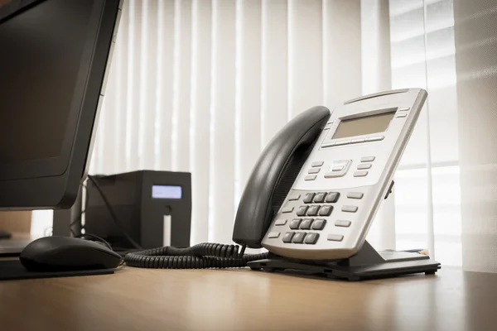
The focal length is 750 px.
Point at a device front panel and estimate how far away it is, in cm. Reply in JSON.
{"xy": [345, 179], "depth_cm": 80.3}
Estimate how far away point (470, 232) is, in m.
1.154
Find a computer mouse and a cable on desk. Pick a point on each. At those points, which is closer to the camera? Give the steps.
Computer mouse: at (67, 255), depth ≈ 80.3 cm
Cable on desk: at (192, 257), depth ≈ 91.6 cm
Compare the depths: 80.3 < 91.6
Closer: computer mouse
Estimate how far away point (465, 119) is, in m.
1.178
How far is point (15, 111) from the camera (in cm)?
98.6
